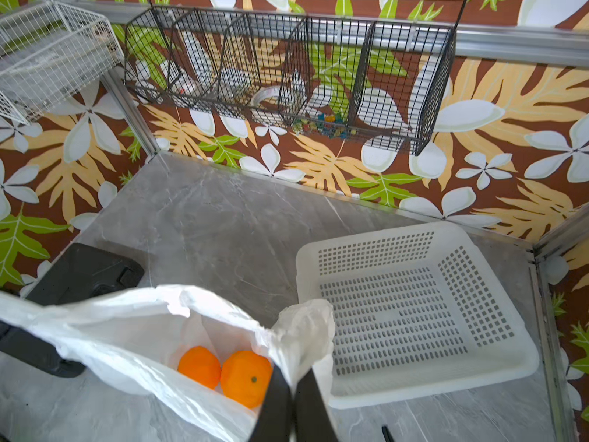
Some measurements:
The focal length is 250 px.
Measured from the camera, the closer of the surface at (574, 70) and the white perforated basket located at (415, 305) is the surface at (574, 70).
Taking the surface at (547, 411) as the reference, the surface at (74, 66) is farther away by 7 cm.
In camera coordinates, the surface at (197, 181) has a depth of 78 cm.
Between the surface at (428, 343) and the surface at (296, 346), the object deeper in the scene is the surface at (428, 343).
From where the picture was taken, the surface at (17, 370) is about 51 cm away.
